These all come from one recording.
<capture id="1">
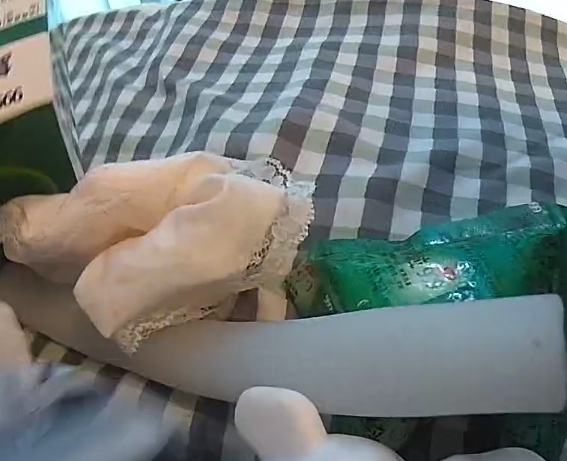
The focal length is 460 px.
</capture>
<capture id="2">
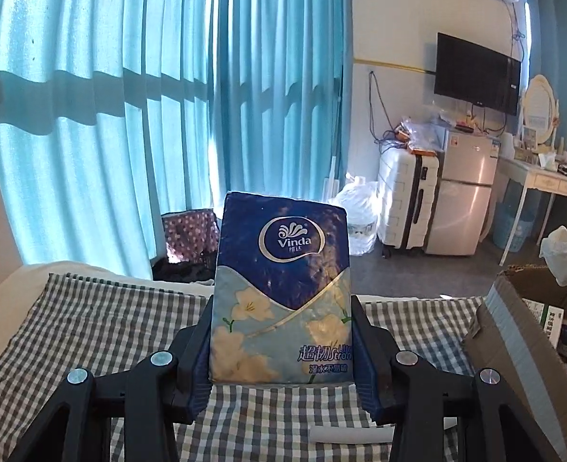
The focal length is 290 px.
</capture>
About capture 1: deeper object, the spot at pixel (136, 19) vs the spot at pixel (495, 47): the spot at pixel (136, 19)
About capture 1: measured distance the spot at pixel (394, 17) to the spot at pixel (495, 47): 5.4 cm
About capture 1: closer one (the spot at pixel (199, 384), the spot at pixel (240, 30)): the spot at pixel (199, 384)
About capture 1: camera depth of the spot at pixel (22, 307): 15.3 cm
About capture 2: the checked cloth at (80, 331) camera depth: 38.2 cm
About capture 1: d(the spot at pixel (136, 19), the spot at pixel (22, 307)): 20.5 cm
